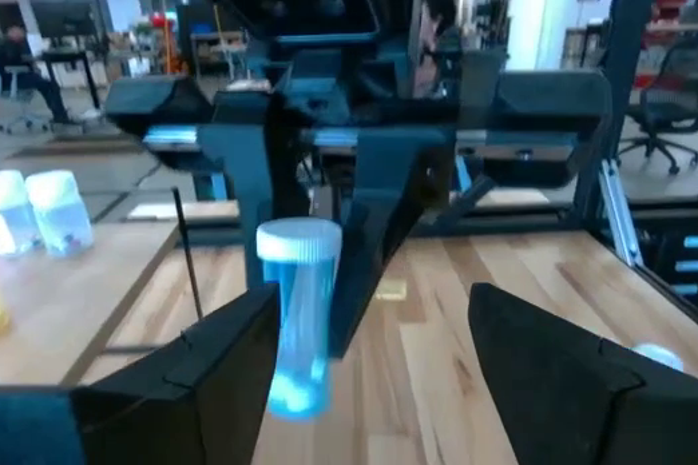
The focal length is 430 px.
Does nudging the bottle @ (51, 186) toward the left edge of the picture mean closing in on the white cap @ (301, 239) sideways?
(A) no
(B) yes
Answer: A
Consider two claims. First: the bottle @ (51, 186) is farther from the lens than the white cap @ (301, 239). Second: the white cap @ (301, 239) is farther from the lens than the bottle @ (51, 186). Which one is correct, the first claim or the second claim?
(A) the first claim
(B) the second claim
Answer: A
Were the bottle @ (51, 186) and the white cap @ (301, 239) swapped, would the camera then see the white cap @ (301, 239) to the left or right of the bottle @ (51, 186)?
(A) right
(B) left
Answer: B
